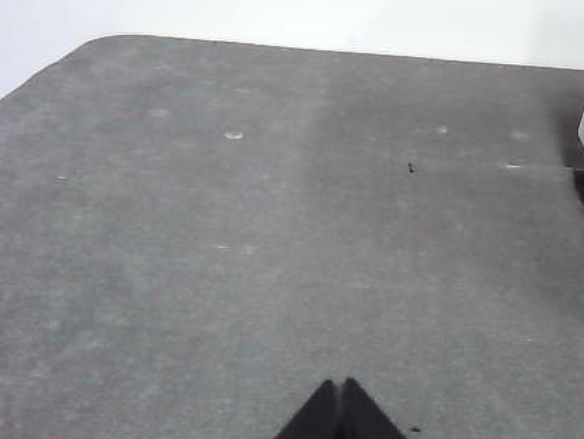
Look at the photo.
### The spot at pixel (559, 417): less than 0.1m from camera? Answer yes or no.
no

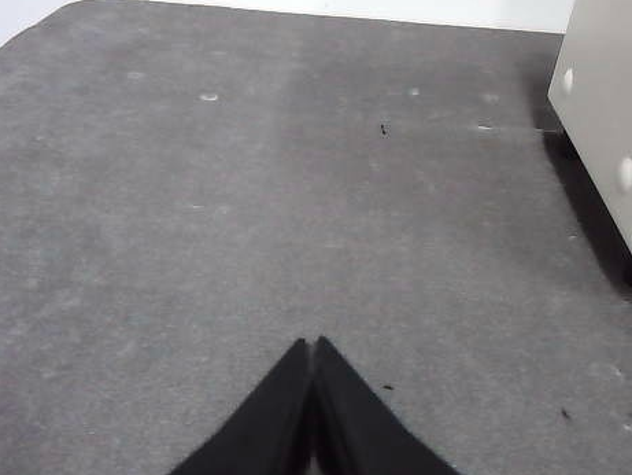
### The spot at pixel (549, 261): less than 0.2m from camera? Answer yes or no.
no

